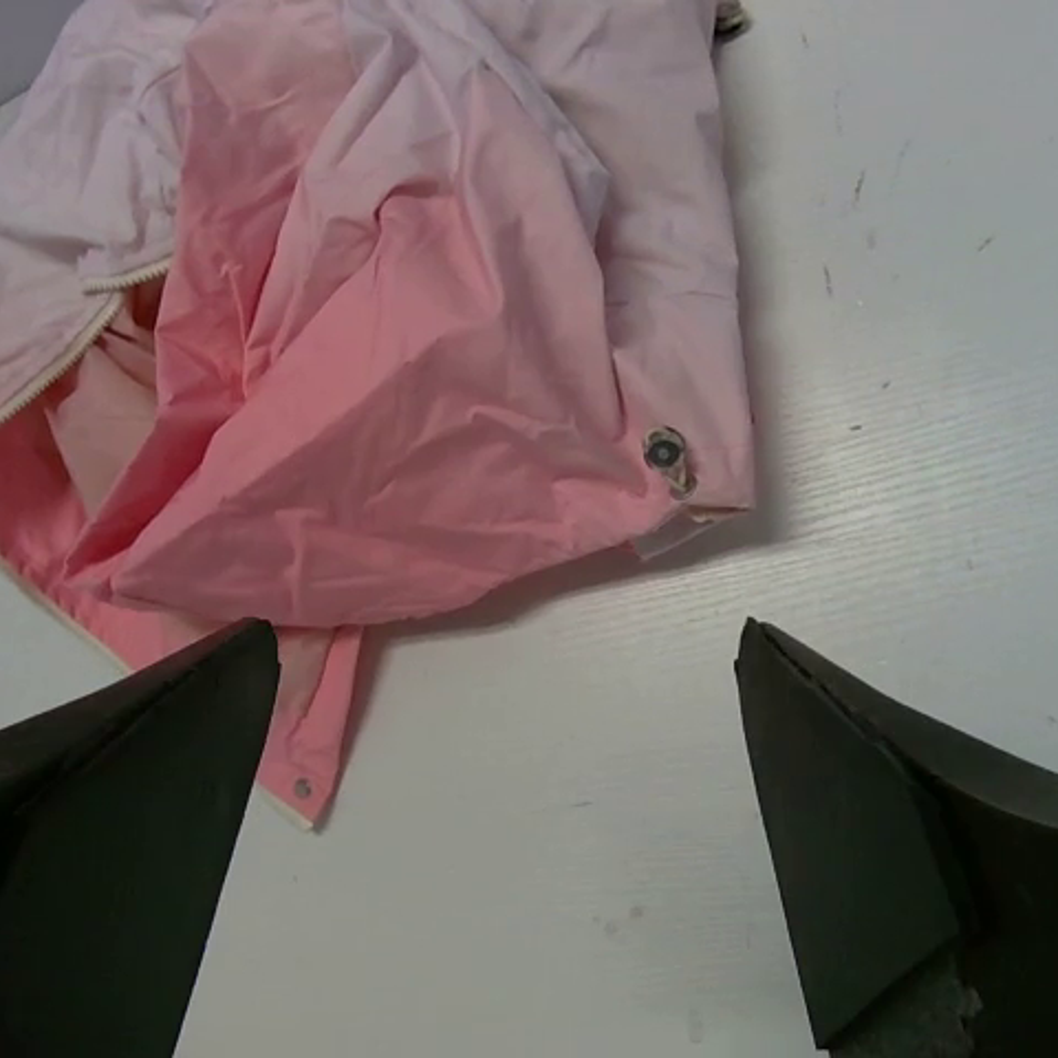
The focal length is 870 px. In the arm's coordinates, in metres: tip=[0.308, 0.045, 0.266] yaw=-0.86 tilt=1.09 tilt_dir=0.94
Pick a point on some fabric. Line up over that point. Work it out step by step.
Fabric: pixel (349, 318)
Spot straight below the gripper: (764, 664)
Offset right in the picture ≈ -0.132 m
Offset up in the picture ≈ 0.131 m
Picture right, in the arm's axes = (cos(yaw), sin(yaw)) = (cos(-0.86), sin(-0.86)) = (0.652, -0.758)
Picture up, in the arm's axes = (-sin(yaw), cos(yaw)) = (0.758, 0.652)
Move = offset right × picture right + offset up × picture up = -0.132 × (0.652, -0.758) + 0.131 × (0.758, 0.652) = (0.013, 0.185) m
Target = tip + move = (0.308, 0.045) + (0.013, 0.185) = (0.321, 0.230) m
Length of the move = √(0.013² + 0.185²) = 0.185 m
Lined up already (within 0.02 m)? 0.185 ≥ 0.02, so no
